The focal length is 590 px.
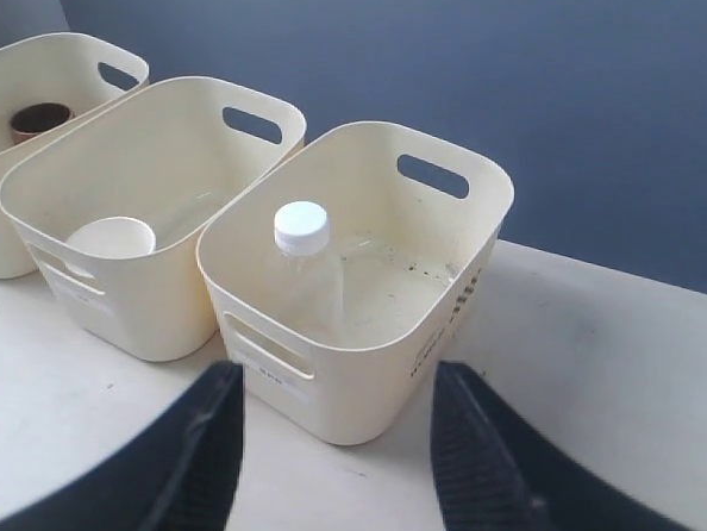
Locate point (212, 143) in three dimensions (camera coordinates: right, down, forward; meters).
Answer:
(-0.155, -0.134, 0.641)

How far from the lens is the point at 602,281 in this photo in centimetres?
60.4

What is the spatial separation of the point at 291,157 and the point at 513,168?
51.7cm

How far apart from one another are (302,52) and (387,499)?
710mm

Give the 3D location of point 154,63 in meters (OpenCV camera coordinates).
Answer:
(-0.368, -0.373, 1.073)

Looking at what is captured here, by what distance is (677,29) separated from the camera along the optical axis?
0.69 meters

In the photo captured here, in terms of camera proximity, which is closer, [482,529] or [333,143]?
[482,529]

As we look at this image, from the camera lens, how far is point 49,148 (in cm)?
49.6

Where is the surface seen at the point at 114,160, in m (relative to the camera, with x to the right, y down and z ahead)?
(-0.228, -0.101, 0.558)

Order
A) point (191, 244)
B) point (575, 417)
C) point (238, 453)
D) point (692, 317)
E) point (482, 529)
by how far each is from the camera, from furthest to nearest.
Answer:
point (692, 317), point (575, 417), point (191, 244), point (238, 453), point (482, 529)

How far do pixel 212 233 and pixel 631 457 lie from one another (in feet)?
1.21

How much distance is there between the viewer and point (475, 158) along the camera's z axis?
0.51 m

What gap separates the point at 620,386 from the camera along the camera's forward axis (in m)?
0.52

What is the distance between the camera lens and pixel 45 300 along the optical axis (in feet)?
1.85

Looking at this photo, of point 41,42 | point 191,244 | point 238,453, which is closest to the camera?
point 238,453

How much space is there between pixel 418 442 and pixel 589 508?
42.3cm

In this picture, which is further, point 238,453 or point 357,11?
point 357,11

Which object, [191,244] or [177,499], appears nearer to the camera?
[177,499]

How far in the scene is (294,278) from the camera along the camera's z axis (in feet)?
1.46

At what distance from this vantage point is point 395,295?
579 mm

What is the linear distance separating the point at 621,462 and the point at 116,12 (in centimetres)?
103.4

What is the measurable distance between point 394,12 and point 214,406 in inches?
32.28

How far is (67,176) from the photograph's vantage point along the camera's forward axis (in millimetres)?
519
